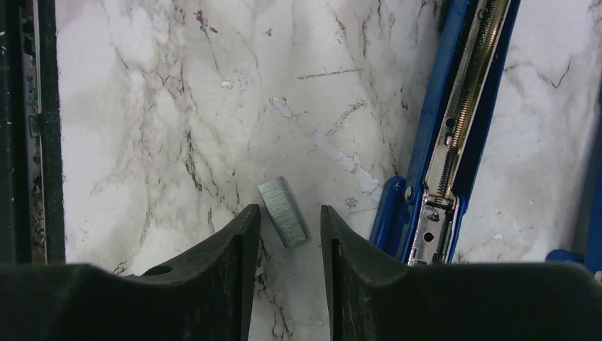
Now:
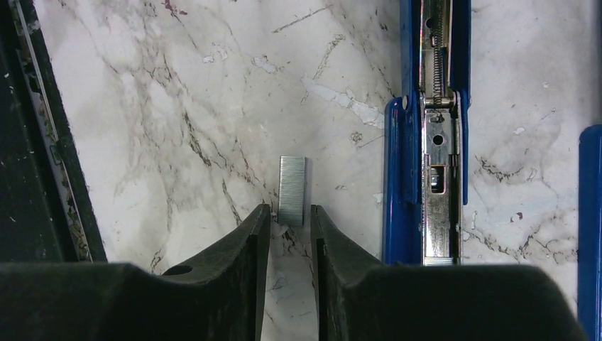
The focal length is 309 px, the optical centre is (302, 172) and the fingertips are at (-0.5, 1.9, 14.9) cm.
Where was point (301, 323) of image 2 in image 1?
out of view
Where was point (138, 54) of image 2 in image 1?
[155, 57]
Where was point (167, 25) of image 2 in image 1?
[193, 37]
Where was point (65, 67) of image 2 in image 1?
[71, 44]
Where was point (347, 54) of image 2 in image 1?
[364, 121]
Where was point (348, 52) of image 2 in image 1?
[365, 120]
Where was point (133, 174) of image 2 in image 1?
[117, 177]
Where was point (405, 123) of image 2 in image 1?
[402, 207]
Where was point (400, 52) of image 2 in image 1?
[415, 136]
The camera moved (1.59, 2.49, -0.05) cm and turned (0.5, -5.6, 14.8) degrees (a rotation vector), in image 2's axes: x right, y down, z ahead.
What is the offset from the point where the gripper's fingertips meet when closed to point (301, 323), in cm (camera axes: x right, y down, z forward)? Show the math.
In image 1: out of view, so can't triangulate
Depth ≈ 15.5 cm
Right of the camera = (x - centre x) * depth / focal length = (301 - 302) * 15.5 / 309 = -0.1 cm
Down from the camera = (y - centre y) * depth / focal length = (323 - 172) * 15.5 / 309 = 7.6 cm
From the fingertips = (right, down, depth) - fingertips = (-0.1, 7.6, 15.5) - (-0.5, 1.9, 14.9) = (0.4, 5.7, 0.6) cm
Between the fingers? no
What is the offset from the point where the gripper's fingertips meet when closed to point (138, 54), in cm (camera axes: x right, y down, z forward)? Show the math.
In image 1: (155, 57)
Lens distortion: small
Corrected for the turn = (155, 57) rotated by (-0.5, 5.6, -14.8) degrees = (168, 101)
Parallax in y = 101 - 54 = 47 px
Pixels from centre = 101 - 172 = -71 px
Depth = (focal length * move down - pixels from centre * move ahead) / parallax = (309 * 2.49 - (-71) * (-0.05)) / 47 = (769.41 - 3.55) / 47 = 765.86 / 47 = 16.3 cm
Right of the camera ≈ -8.8 cm
Down from the camera ≈ -6.3 cm
From the fingertips = (right, down, depth) - fingertips = (-8.8, -6.3, 16.3) - (-0.5, 1.9, 14.9) = (-8.3, -8.2, 1.4) cm
Between the fingers? no
